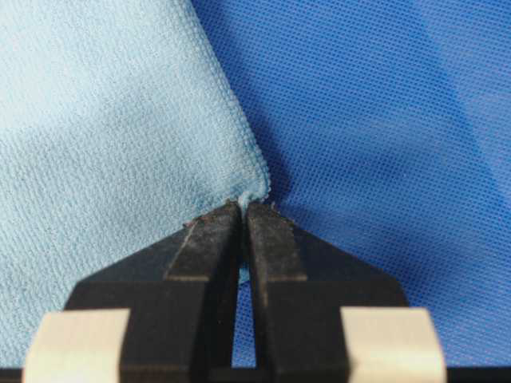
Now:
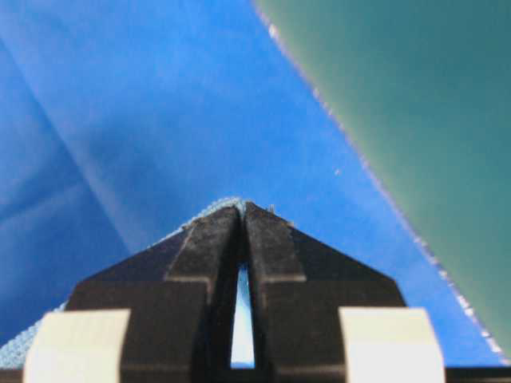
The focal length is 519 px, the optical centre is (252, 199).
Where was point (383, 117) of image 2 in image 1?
out of view
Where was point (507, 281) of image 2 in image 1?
out of view
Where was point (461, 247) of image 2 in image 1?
out of view
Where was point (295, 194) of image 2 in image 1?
out of view
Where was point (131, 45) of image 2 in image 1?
out of view
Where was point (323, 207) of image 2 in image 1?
out of view
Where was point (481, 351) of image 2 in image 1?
out of view
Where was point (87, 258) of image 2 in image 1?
[389, 28]
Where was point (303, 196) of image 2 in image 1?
out of view
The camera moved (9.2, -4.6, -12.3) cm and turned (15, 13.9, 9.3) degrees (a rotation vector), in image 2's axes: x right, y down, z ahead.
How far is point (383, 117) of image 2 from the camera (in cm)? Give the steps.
Same point in image 1: out of view, so can't triangulate
Estimated depth ≈ 37.2 cm
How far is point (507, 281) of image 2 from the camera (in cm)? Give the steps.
Same point in image 1: out of view, so can't triangulate
Estimated depth ≈ 35.6 cm
